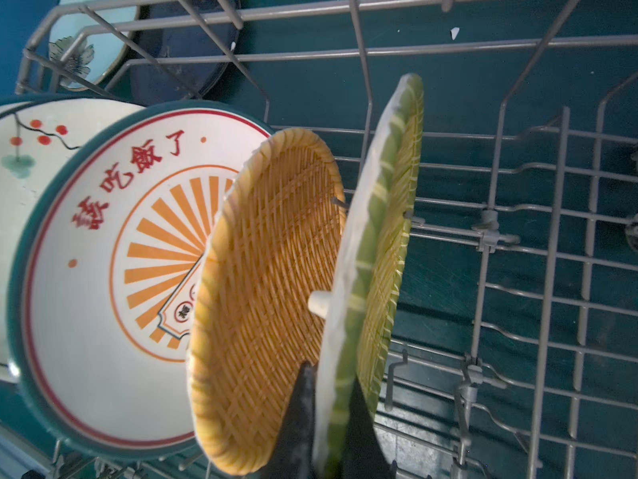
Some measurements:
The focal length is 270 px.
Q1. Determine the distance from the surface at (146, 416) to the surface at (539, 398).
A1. roughly 226 mm

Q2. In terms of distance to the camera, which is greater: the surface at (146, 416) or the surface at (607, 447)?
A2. the surface at (607, 447)

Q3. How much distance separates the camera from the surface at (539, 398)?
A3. roughly 167 mm

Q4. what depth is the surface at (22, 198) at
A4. roughly 163 mm

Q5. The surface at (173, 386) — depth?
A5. roughly 171 mm

